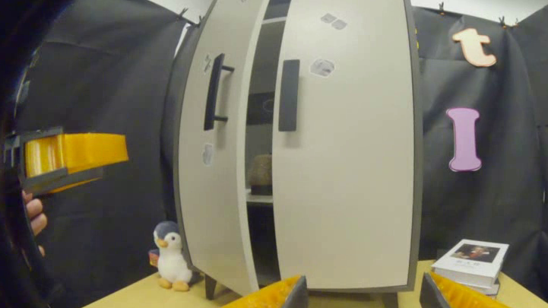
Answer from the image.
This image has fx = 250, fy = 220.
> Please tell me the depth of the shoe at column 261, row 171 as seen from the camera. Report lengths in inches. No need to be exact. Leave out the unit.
19
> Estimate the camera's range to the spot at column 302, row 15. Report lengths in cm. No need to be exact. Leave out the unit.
47
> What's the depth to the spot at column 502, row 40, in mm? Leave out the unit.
685
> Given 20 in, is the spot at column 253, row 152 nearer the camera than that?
no
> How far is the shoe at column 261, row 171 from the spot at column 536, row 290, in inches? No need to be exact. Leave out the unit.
53
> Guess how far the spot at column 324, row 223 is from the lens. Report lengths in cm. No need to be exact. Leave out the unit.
43
